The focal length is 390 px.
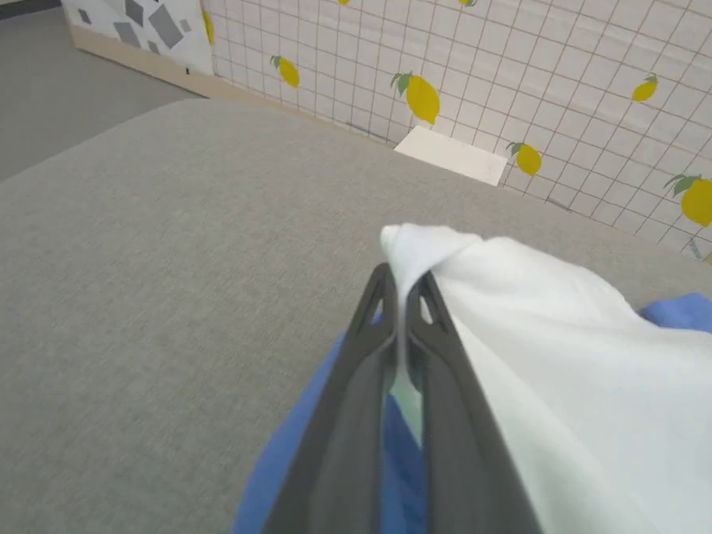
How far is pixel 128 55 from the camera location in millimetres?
1155

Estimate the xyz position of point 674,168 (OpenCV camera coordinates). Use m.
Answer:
(0.611, -0.189, 0.683)

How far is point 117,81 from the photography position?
1.147 meters

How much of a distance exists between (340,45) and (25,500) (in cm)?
90.0

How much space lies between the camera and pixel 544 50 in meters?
0.666

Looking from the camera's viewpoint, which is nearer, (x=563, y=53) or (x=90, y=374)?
(x=90, y=374)

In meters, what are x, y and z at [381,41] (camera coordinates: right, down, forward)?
(0.053, -0.477, 0.795)

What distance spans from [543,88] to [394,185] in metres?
0.566

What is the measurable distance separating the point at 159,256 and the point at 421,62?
0.724m

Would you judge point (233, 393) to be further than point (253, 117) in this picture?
No

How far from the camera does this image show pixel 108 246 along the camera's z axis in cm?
26.3

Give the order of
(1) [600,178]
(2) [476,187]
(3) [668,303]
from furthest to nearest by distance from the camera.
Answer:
(1) [600,178] → (2) [476,187] → (3) [668,303]

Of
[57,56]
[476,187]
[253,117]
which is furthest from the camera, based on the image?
[57,56]

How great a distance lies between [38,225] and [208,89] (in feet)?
3.196

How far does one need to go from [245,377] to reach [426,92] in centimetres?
78.3

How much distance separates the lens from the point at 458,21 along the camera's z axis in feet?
2.308

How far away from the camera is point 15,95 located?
3.481ft

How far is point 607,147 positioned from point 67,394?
0.876 meters

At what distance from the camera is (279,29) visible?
0.884 m

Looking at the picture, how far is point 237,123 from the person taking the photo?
395mm

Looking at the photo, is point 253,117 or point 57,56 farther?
point 57,56

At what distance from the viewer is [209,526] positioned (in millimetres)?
163

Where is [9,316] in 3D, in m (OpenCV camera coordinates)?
(-0.192, 0.027, 0.225)
